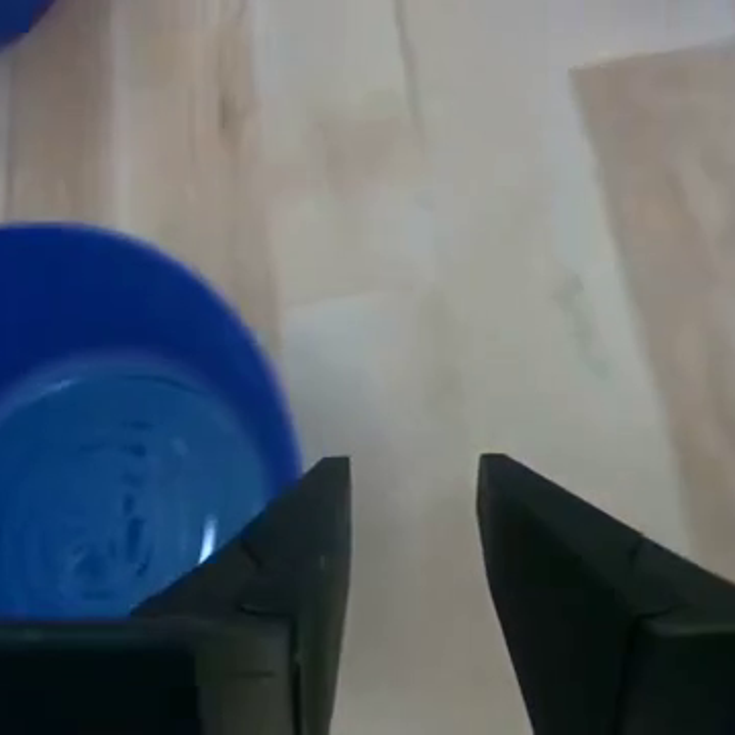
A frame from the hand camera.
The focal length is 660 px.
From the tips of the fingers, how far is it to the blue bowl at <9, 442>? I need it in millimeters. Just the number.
121

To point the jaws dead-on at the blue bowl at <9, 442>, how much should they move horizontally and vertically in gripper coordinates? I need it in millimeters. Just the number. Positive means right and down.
[-103, 21]

